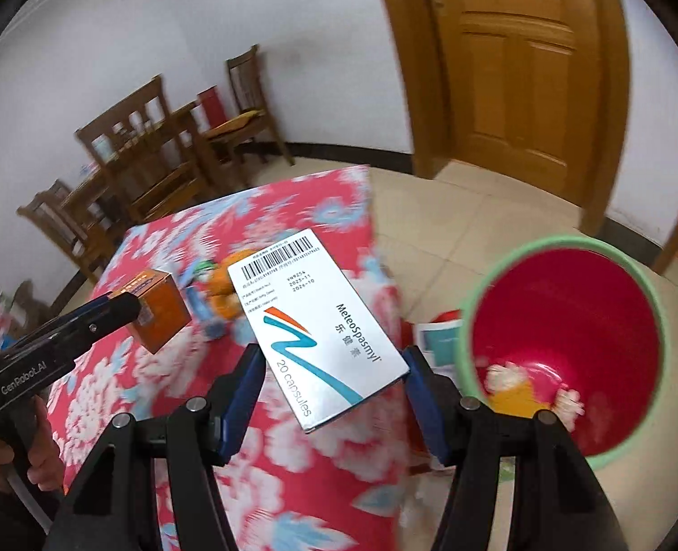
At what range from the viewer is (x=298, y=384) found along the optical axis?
0.335ft

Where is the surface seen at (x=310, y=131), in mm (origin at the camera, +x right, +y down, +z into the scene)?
(-184, -948, 1638)

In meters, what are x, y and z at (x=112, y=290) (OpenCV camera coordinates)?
(-0.418, 0.026, 0.384)

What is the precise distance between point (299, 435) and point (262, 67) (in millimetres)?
1996

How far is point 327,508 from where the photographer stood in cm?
13.4

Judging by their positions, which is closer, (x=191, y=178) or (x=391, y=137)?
(x=191, y=178)

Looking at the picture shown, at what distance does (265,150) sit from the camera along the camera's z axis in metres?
2.044

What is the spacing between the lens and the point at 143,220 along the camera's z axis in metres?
0.980

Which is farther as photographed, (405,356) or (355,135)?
(355,135)

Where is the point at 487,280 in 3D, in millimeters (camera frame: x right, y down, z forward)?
(154, 5, 258)

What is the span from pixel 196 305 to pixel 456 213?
1.113 m

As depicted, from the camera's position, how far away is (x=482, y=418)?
0.066m

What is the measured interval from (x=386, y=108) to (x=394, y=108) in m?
0.047

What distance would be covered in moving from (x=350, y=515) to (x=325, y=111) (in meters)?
1.725

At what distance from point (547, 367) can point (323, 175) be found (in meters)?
0.488

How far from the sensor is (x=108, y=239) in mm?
995

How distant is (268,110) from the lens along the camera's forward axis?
1516 millimetres

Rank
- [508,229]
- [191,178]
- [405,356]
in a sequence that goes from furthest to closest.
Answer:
[191,178], [508,229], [405,356]

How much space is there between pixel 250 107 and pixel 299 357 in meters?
2.038

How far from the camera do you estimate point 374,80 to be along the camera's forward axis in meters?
1.089

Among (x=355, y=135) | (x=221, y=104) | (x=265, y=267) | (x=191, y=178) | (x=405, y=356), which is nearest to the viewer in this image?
(x=405, y=356)

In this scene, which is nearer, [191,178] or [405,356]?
[405,356]

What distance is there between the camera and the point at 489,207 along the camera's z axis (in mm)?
1083
